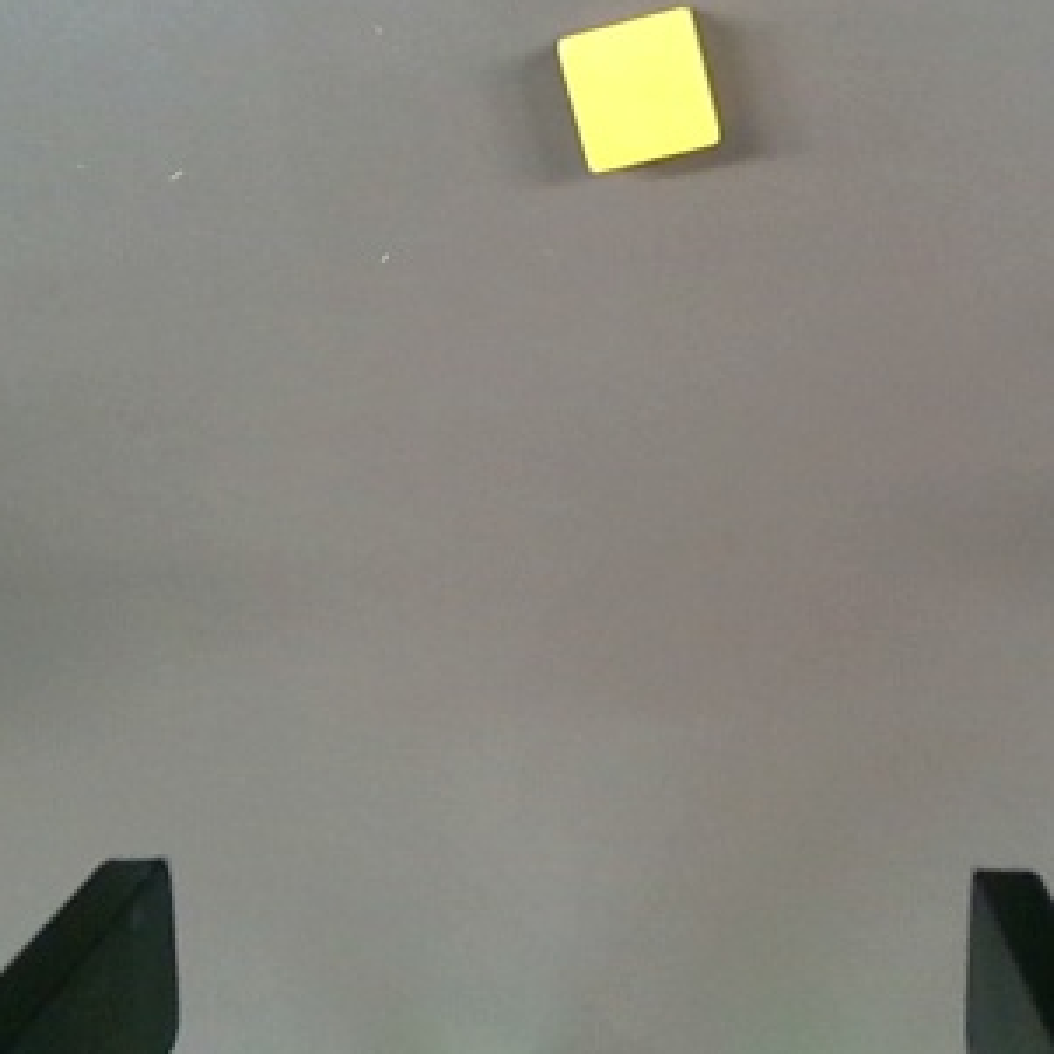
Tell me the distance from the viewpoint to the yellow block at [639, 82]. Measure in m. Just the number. 0.489
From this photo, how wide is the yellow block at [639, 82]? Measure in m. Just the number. 0.049
